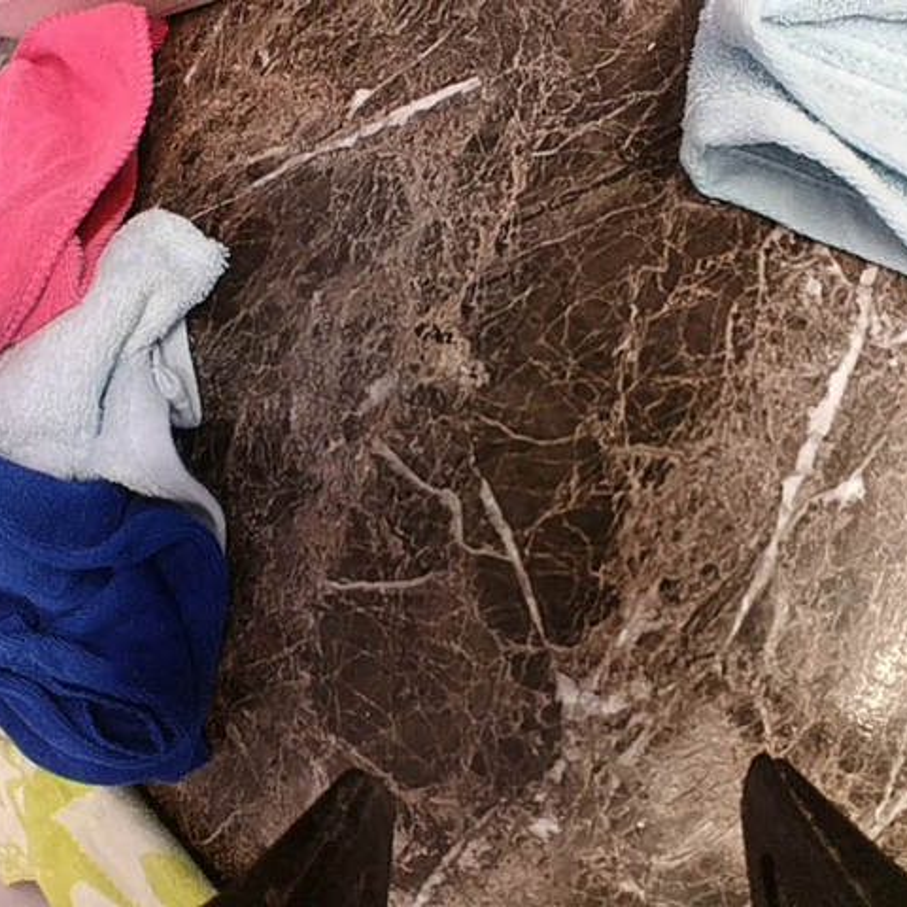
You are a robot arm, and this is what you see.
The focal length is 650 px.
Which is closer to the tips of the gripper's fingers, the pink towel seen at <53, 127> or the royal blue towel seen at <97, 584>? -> royal blue towel
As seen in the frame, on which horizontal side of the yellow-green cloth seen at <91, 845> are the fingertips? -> right
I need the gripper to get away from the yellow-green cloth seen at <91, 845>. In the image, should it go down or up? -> up
